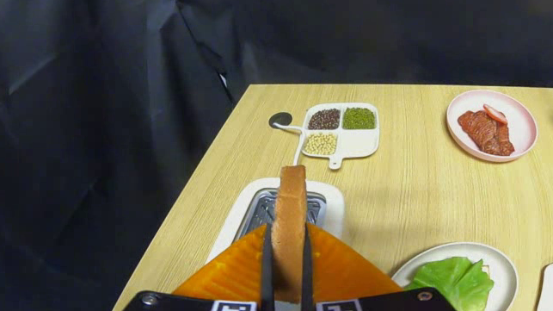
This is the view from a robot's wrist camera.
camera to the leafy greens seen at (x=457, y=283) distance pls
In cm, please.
About 28.1 cm
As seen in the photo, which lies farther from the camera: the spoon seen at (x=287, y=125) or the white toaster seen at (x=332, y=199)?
The spoon
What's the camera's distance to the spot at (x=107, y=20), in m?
About 0.600 m
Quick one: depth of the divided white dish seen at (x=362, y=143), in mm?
About 505 mm
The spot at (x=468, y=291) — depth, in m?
About 0.262 m
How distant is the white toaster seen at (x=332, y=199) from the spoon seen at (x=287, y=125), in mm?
About 359 mm
